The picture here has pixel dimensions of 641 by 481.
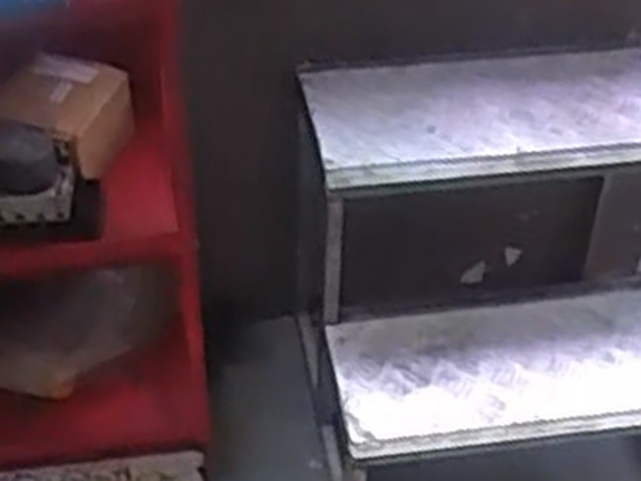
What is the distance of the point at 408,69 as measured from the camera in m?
1.571

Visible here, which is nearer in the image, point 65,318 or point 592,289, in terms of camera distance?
point 65,318

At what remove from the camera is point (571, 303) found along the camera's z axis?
1700mm

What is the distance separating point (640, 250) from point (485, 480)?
2.190ft

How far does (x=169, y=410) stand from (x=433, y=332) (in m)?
0.369

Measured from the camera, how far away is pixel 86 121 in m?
1.458

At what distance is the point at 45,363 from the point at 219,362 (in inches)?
19.74

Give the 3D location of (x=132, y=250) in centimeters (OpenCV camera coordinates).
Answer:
(-21.7, 1.2, 142.7)

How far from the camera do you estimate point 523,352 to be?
163.2cm

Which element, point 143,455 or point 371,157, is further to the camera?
point 143,455

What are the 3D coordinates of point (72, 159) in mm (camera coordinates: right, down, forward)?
(-285, -93, 1415)

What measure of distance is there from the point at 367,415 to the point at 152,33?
1.763ft

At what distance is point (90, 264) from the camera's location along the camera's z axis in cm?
141.5

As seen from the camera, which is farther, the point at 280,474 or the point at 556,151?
the point at 280,474

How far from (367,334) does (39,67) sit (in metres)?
0.535

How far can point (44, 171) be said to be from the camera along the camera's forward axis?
1.396 meters

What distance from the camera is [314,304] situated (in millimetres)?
1880

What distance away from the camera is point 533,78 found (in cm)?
163.3

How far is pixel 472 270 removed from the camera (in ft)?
6.708

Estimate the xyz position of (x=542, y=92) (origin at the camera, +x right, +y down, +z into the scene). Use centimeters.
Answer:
(28.4, -19.0, 159.1)

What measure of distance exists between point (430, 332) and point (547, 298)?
0.658 feet
